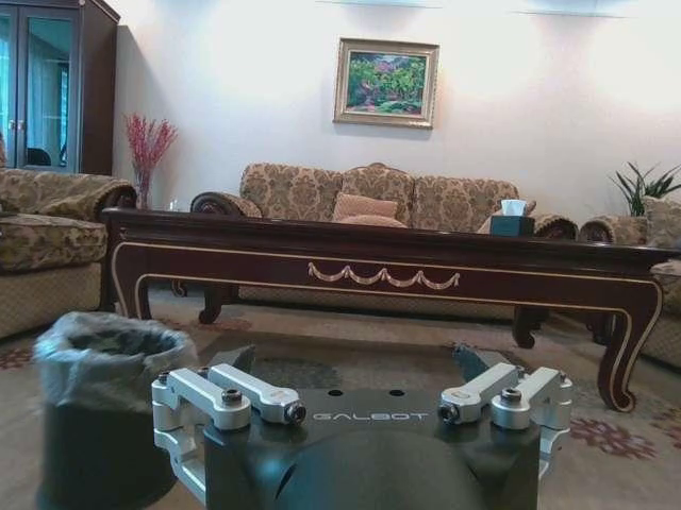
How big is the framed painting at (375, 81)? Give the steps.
Real size ≈ 77.9 cm
Endpoints: (337, 79), (435, 86)
Size in the image = √((435 − 337)² + (86 − 79)²) = 98 px
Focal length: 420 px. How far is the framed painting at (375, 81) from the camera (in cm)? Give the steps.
Depth = focal length × real size ÷ size in the image = 420 × 77.9 ÷ 98 = 333.9 cm
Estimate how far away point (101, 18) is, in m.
3.160
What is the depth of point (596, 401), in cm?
134.7
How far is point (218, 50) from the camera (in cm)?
336.3
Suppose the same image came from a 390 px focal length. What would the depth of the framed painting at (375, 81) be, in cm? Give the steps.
Depth = focal length × real size ÷ size in the image = 390 × 77.9 ÷ 98 = 310.0 cm
